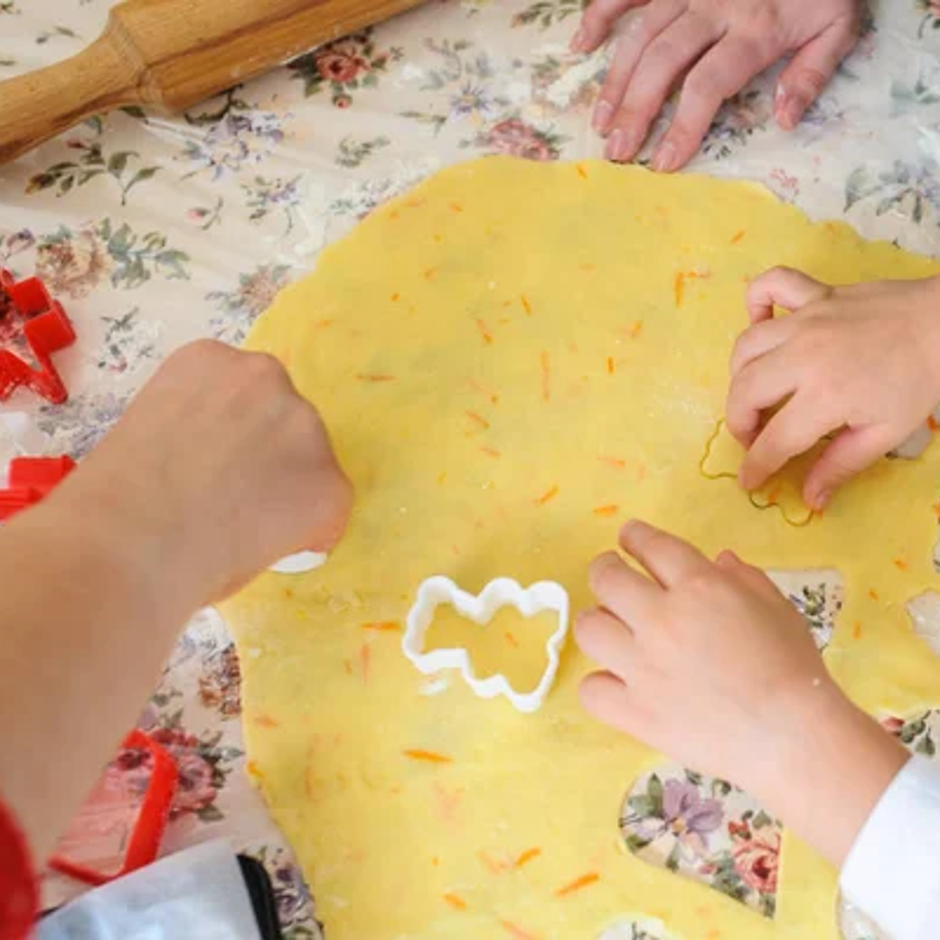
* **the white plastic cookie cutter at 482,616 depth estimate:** 80.9 centimetres
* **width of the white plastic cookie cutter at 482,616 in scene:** 4.7 centimetres
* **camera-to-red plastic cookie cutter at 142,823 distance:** 75.6 centimetres
